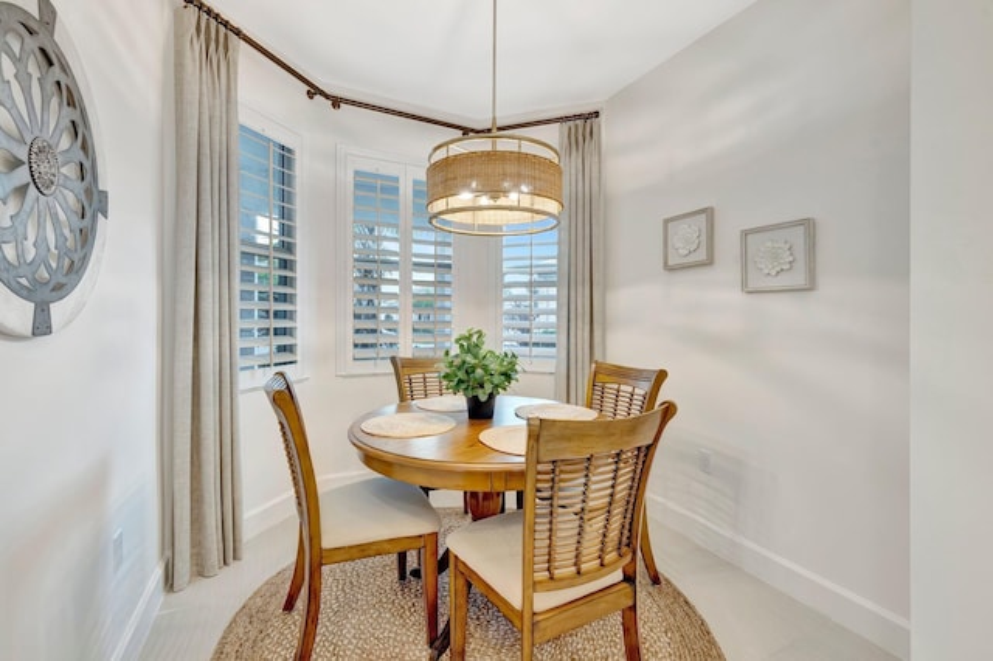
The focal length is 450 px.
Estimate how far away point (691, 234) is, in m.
2.645
